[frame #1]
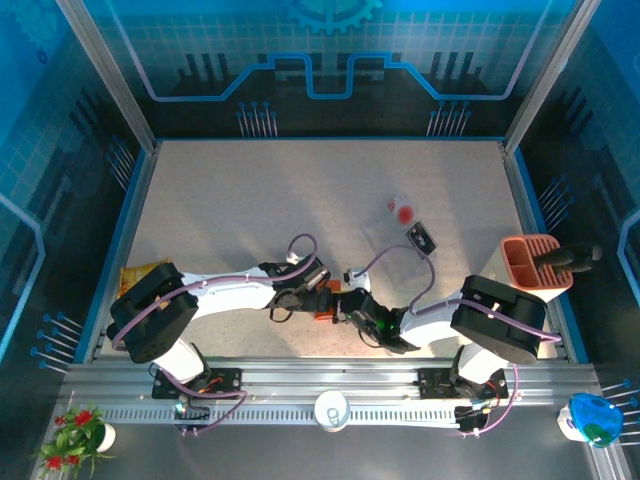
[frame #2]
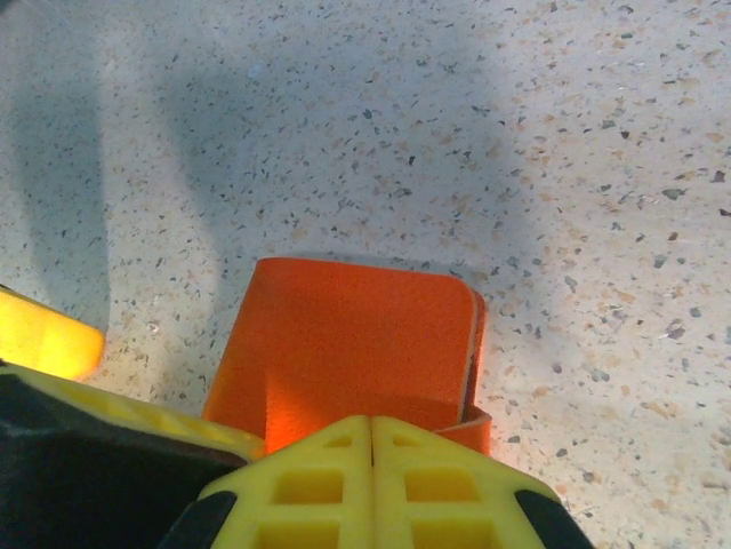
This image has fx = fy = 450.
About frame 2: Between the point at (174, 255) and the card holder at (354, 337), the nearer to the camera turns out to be the card holder at (354, 337).
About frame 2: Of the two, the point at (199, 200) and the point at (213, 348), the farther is the point at (199, 200).
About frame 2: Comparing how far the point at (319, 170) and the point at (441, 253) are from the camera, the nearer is the point at (441, 253).
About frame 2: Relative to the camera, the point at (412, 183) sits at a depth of 13.9 centimetres.
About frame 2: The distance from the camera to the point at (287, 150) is 16.8 centimetres.
